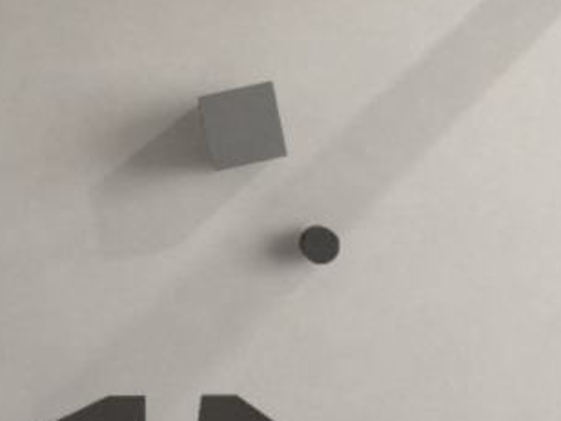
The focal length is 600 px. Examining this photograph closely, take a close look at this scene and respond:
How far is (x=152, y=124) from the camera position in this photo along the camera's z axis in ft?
1.41

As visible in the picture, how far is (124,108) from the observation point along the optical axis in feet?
1.39

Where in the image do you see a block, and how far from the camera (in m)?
(243, 126), 0.388 m

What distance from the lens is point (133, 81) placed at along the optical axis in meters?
0.42

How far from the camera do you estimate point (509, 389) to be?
48.2cm

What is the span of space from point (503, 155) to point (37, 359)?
381mm

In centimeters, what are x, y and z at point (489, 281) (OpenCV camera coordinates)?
(16.1, 5.5, 47.2)

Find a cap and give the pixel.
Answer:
(319, 245)

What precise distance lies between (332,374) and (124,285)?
0.17 metres

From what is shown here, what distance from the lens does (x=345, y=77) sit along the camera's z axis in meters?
0.44

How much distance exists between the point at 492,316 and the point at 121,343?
0.29 meters

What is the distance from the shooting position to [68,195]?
16.73 inches

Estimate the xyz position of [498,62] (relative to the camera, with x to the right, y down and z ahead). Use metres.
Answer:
(0.159, -0.108, 0.457)

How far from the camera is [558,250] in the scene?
1.564 ft

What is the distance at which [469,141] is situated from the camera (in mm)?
459
